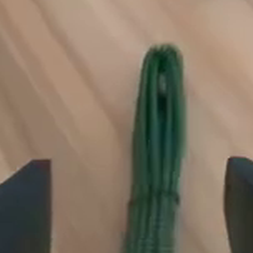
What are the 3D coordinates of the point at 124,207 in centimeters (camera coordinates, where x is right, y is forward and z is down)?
(-0.2, 23.1, 3.3)

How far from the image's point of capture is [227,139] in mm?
248

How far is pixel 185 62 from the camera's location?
25.9 cm

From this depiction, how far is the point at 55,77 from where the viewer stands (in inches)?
9.79

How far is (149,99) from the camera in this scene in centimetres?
23.7

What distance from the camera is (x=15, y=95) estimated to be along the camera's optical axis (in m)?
0.243

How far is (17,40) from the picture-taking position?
0.831 feet

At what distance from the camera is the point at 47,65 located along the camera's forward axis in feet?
0.822

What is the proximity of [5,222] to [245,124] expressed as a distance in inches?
7.46

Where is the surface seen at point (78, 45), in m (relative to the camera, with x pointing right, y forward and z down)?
(-0.023, 0.256, -0.039)

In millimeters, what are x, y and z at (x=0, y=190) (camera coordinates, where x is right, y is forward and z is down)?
(-21, 89, 10)

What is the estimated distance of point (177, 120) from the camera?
23.1 centimetres

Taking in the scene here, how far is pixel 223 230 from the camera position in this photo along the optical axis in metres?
0.232

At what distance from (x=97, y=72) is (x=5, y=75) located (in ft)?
0.139
